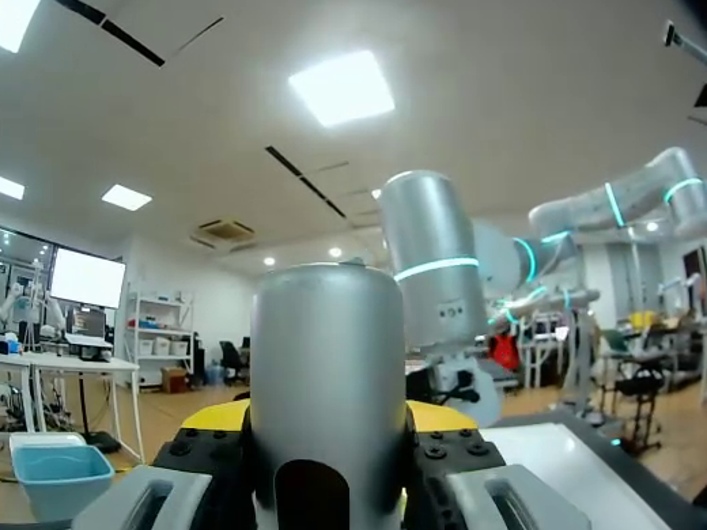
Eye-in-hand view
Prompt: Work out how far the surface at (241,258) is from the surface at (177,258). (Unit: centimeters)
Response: 126.3 centimeters

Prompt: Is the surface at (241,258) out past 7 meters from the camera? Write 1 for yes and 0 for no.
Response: 0

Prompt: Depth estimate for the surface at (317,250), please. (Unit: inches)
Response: 201.8 inches

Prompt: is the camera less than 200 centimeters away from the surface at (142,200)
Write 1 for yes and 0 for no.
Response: 0

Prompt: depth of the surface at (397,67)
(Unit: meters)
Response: 1.586 meters

